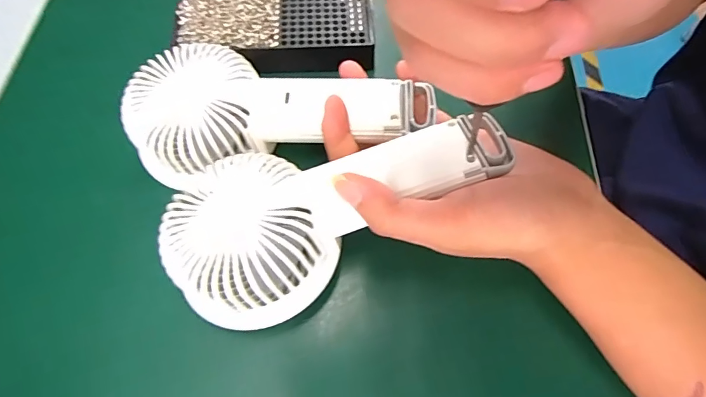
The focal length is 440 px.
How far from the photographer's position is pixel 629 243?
20.5 centimetres

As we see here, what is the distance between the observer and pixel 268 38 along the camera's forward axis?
301mm

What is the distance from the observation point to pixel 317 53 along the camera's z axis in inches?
11.54

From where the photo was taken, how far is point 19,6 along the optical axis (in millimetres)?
348

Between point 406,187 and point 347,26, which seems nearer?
point 406,187

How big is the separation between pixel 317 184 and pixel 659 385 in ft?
0.595

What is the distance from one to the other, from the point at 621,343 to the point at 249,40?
27.8 cm

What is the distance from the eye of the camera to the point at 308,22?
313mm

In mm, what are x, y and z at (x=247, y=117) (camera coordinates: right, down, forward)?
(-60, -46, 248)

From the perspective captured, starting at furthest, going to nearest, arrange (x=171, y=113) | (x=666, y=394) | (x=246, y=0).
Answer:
(x=246, y=0) → (x=171, y=113) → (x=666, y=394)

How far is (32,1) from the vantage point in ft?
1.173

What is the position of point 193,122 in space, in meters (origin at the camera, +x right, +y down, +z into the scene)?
(-0.092, -0.044, 0.253)

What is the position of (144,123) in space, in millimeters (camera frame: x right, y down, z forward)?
(-119, -43, 250)

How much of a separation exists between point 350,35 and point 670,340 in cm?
25.5

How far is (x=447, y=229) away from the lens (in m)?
0.194

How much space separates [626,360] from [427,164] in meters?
0.129

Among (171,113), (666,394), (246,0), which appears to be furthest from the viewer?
(246,0)

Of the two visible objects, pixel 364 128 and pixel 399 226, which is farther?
pixel 364 128

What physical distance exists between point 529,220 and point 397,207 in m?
0.058

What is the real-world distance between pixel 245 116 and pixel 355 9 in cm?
13.1

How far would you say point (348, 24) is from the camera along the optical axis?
0.312 m

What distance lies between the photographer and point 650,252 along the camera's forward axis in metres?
0.205

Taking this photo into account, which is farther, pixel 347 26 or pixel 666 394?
pixel 347 26
